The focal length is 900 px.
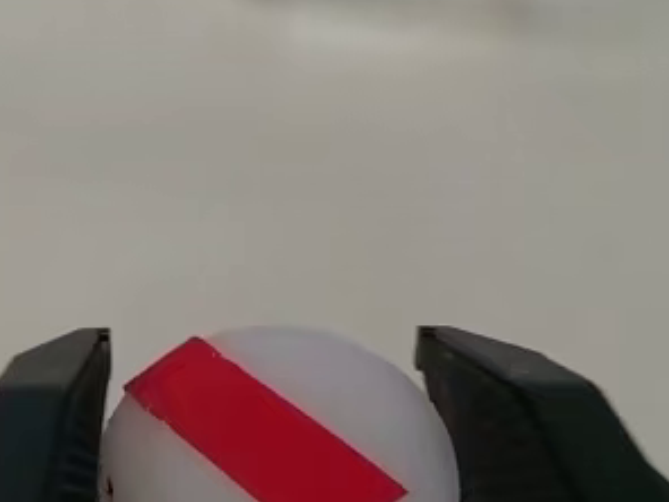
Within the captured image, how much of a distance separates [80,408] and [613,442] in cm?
4.5

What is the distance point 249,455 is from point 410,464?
16mm

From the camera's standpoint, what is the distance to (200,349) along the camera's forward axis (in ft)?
0.308

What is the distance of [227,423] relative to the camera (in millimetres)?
88

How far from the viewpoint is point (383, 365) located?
0.317ft

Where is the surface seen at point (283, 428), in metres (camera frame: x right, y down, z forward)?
(-0.005, 0.018, 0.088)

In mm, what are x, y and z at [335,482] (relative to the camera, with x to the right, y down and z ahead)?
(0, 22, 85)

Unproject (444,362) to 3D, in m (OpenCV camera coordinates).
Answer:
(0.012, 0.012, 0.100)

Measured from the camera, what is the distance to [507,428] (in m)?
0.084

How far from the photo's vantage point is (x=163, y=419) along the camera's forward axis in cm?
8.8

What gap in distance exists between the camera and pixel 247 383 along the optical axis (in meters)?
0.091

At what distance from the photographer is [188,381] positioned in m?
0.091

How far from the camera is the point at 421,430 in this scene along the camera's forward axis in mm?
92

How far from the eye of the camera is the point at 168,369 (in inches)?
3.61
